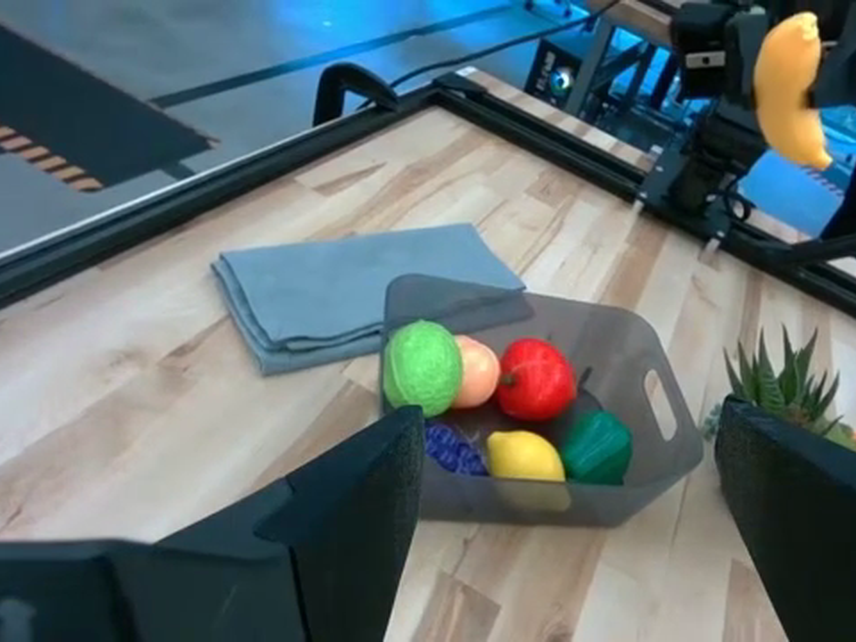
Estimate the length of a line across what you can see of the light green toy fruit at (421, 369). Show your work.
Real size ≈ 4.6 cm
Endpoints: (384, 369), (460, 369)
Apparent size = 460 − 384 = 76 px
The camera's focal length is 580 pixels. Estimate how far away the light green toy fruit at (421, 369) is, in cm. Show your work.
Depth = focal length × real size ÷ apparent size = 580 × 4.6 ÷ 76 = 35.1 cm
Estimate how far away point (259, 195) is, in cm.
52.2
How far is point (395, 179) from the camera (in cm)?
61.7
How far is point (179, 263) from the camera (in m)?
0.433
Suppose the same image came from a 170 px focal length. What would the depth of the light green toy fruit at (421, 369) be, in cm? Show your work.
Depth = focal length × real size ÷ apparent size = 170 × 4.6 ÷ 76 = 10.3 cm
